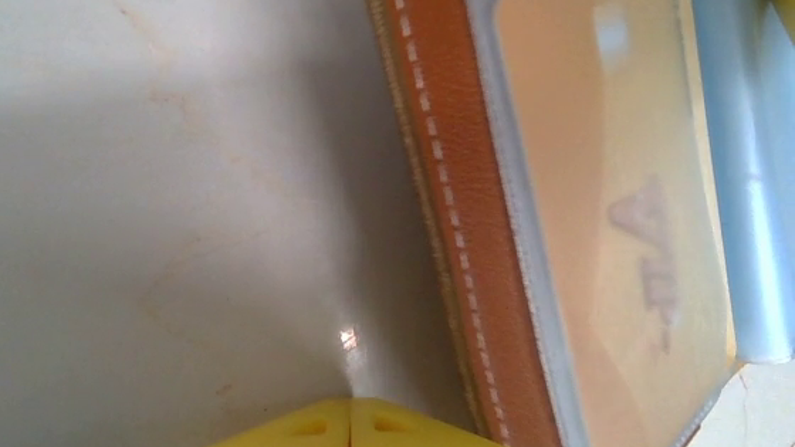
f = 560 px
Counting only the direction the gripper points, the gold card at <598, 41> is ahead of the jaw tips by 1.4 centimeters.
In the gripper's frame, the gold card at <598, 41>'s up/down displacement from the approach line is 6.0 centimeters up.
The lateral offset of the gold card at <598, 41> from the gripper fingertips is 3.5 centimeters right.
